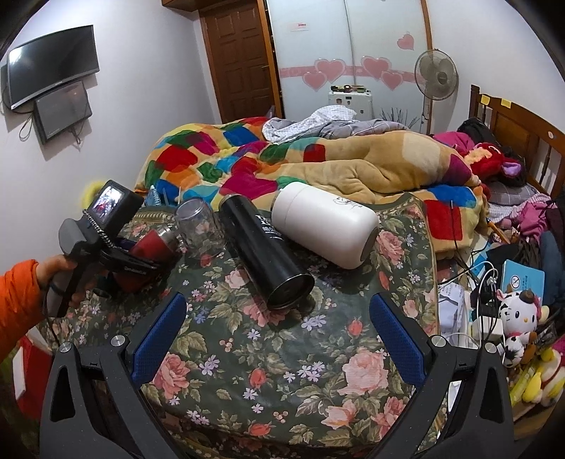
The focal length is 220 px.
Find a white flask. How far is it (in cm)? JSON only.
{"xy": [338, 228], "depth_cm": 24.0}
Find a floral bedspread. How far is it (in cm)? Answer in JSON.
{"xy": [248, 380], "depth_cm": 19.9}
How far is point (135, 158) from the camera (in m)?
1.40
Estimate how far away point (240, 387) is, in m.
0.19
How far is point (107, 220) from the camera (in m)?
0.20
